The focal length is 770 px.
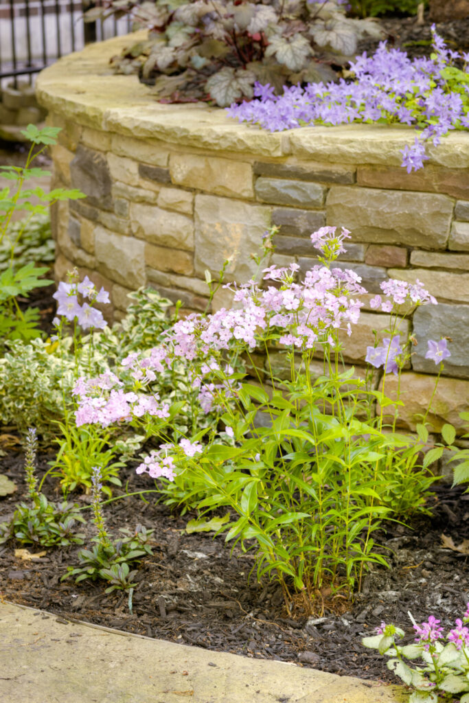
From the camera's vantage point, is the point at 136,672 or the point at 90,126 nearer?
the point at 136,672

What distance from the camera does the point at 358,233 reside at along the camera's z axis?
287cm

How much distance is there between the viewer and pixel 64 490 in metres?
2.81

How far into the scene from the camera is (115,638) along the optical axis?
6.79 feet

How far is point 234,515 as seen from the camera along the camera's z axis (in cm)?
281

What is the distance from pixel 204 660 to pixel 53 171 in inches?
132

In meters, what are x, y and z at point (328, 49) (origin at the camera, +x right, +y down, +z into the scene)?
(0.45, -1.46, 3.74)

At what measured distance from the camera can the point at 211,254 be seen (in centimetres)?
321

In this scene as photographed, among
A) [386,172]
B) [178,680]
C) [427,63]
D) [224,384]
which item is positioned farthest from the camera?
[427,63]

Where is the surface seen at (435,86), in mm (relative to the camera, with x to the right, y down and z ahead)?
(827, -1092, 3191)

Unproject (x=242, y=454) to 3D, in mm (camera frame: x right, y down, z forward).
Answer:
(21, 268, 2016)

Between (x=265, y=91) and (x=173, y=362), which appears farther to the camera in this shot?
(x=265, y=91)

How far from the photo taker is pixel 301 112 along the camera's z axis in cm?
314

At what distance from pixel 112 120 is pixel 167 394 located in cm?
124

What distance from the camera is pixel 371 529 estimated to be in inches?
89.1

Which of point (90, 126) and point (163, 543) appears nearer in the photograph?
point (163, 543)

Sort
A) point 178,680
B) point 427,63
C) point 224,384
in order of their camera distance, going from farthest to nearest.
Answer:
point 427,63 > point 224,384 > point 178,680

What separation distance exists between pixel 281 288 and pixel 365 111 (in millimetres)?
1390

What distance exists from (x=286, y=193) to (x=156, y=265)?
791mm

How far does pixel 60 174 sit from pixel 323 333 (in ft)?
9.19

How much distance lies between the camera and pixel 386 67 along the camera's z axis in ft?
10.7

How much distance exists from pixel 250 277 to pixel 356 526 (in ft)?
4.24

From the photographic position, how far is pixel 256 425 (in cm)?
329
